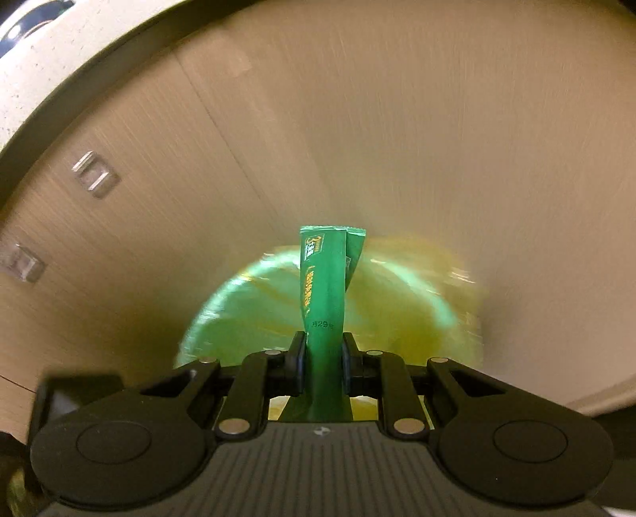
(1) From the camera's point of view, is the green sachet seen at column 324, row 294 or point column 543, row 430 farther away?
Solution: green sachet seen at column 324, row 294
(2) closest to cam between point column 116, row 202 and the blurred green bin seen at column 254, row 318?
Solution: point column 116, row 202
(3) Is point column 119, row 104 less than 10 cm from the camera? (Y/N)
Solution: N.
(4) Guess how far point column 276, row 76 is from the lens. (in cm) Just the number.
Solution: 18.9
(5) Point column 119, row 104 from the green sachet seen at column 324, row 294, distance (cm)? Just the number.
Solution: 20.6
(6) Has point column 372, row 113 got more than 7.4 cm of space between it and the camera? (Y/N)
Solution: Y.
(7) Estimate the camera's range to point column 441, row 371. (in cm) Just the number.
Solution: 7.7
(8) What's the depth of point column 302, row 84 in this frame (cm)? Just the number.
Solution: 18.1
